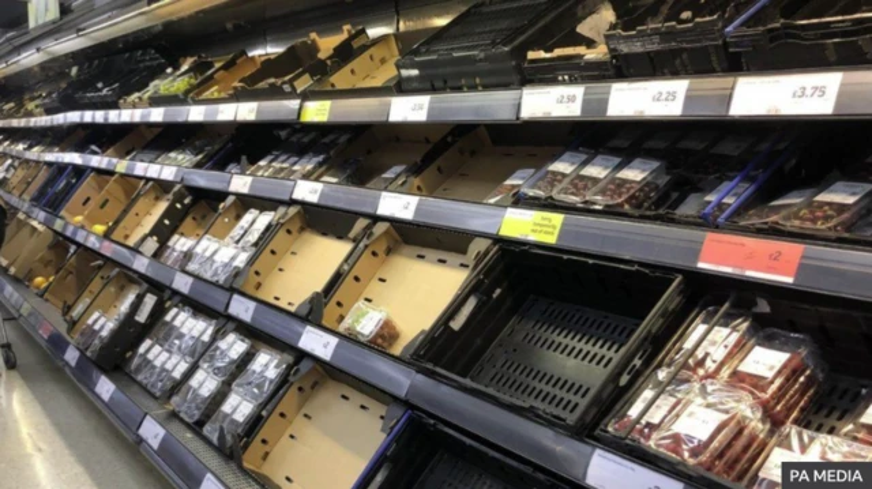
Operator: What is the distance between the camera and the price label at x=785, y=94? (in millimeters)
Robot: around 1173 millimeters
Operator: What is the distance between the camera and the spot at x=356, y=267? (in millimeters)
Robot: around 1968 millimeters
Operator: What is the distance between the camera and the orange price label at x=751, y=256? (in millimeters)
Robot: around 1216 millimeters
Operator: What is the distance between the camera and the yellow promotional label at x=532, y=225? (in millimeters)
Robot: around 1499 millimeters
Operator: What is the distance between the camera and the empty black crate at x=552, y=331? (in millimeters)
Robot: around 1609 millimeters
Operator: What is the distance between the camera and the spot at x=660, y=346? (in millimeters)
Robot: around 1381 millimeters
